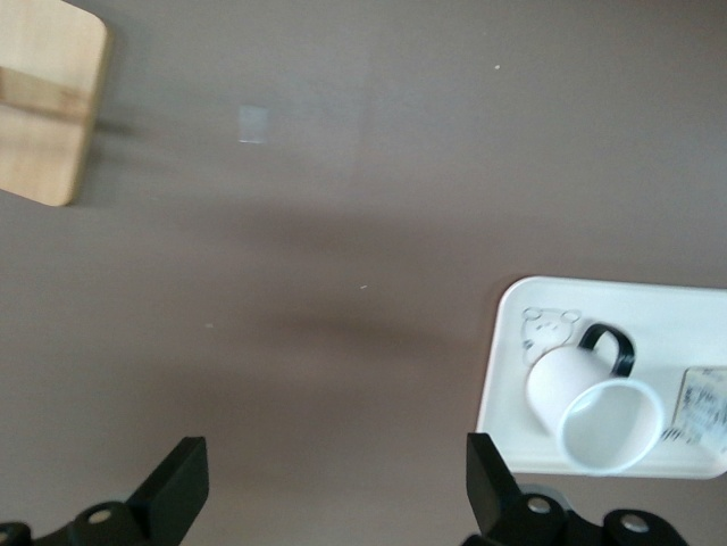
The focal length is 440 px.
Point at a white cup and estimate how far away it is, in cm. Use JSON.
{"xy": [604, 415], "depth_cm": 44.0}
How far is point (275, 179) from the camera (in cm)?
39.2
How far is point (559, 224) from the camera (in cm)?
41.9
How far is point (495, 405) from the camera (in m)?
0.463
